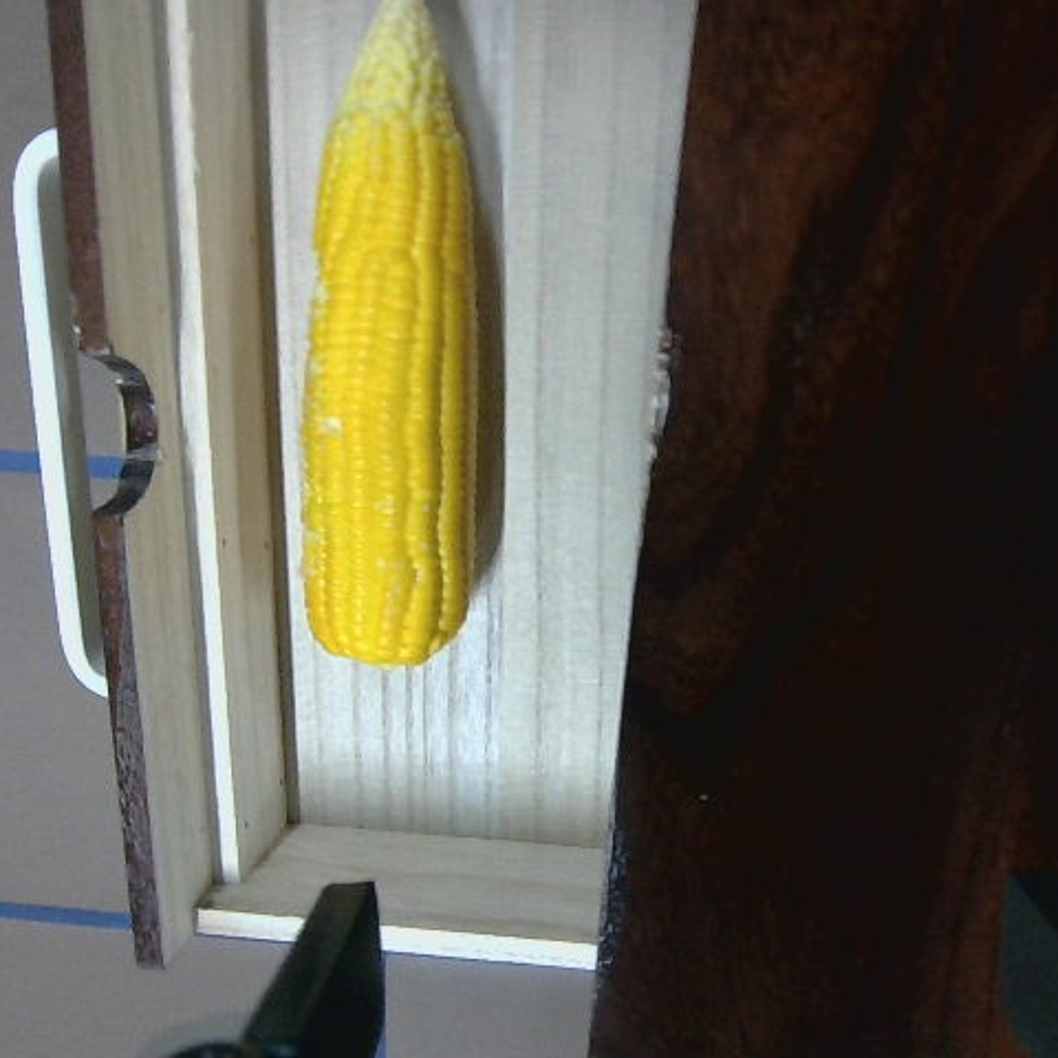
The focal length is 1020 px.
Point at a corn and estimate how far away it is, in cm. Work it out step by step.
Pixel: (389, 395)
Edges: (311, 331), (474, 333)
Span in pixels = √((474 − 311)² + (333 − 331)²) = 163 px
True span ≈ 4.4 cm
Distance = focal length × true span ÷ span in pixels = 1020 × 4.4 ÷ 163 = 27.5 cm
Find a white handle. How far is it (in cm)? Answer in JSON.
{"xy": [47, 298], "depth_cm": 28.6}
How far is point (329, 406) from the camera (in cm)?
27.6
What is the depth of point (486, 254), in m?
0.31
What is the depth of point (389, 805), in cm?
36.0
